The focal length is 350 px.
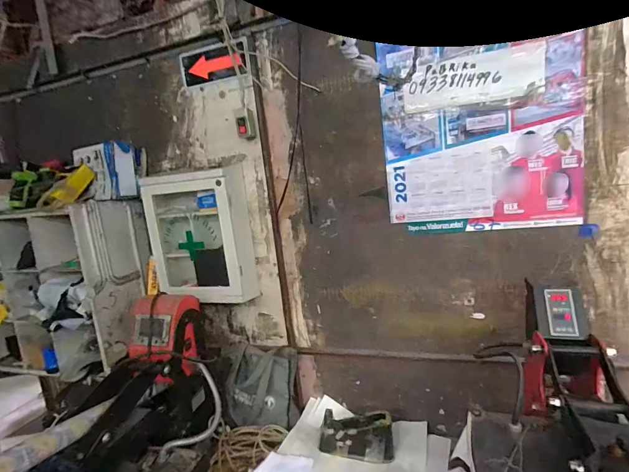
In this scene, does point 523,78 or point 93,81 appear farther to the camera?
point 93,81

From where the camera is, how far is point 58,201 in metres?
1.024

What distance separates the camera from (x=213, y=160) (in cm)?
110.9

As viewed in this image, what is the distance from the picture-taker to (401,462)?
3.090 feet

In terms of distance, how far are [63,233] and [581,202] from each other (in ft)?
4.744

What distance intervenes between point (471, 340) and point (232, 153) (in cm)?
87.8

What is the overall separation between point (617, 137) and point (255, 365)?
3.556 ft

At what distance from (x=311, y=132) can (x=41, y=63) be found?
1037 mm

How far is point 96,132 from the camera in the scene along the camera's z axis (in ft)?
3.752

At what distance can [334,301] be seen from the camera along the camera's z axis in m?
1.083

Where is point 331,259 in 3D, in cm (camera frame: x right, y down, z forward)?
(5.2, 7.3, 106.6)

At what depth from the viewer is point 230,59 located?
1.013 metres

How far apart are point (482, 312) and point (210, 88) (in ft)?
3.350

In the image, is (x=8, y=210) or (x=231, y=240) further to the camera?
(x=8, y=210)

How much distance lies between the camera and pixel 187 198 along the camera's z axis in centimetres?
107.5

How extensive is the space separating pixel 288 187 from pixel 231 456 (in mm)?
782

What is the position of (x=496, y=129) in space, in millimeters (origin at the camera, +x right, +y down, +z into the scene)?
(454, -267, 874)

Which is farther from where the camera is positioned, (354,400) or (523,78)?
(354,400)

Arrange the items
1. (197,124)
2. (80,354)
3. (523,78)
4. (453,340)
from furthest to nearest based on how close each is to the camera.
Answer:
(80,354) → (197,124) → (453,340) → (523,78)

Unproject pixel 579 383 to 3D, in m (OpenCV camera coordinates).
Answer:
(0.586, 0.326, 0.774)

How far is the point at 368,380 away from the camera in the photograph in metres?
1.102

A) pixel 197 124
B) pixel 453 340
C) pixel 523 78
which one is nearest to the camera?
pixel 523 78

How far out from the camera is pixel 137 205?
1.184 m
